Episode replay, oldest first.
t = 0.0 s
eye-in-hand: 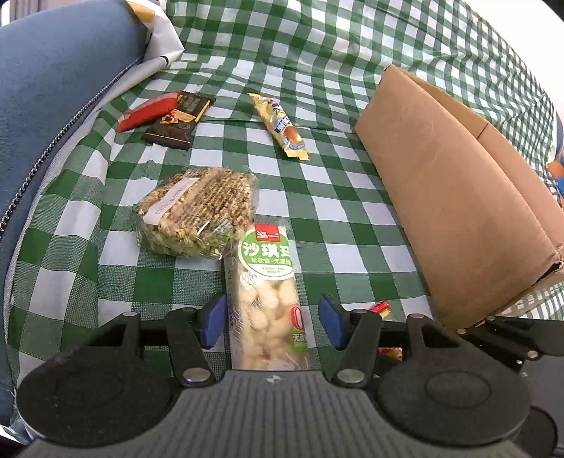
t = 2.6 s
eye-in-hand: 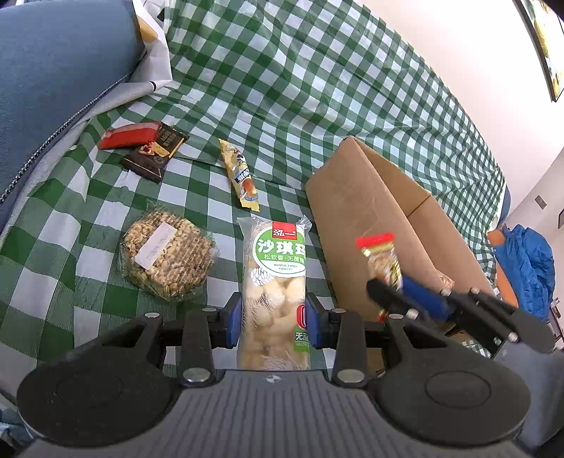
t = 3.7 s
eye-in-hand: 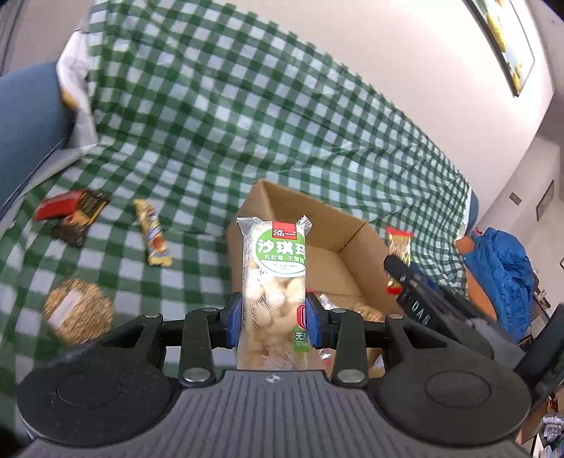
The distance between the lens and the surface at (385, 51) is 68.2 cm.
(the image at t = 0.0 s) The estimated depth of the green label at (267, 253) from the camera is 16.3 cm.
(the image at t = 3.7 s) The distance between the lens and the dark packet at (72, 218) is 29.6 cm.
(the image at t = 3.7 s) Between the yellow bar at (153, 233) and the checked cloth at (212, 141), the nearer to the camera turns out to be the yellow bar.
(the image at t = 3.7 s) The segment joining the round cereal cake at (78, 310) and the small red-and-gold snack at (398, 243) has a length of 33.4 cm.
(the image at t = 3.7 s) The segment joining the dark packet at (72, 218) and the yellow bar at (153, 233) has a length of 13.4 cm.
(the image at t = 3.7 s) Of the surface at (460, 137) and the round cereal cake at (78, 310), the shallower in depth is the round cereal cake at (78, 310).
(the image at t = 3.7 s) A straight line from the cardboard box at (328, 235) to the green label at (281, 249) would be 41.9 cm long.
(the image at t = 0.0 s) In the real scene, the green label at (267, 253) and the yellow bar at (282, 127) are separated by 19.6 cm, point to point.
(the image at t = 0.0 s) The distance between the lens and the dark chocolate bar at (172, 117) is 26.0 cm.
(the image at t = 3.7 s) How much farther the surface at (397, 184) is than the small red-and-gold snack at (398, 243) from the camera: 61.3 cm.
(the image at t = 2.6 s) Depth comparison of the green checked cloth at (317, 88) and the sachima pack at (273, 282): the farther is the green checked cloth.
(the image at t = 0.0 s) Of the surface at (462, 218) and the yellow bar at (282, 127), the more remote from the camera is the yellow bar at (282, 127).
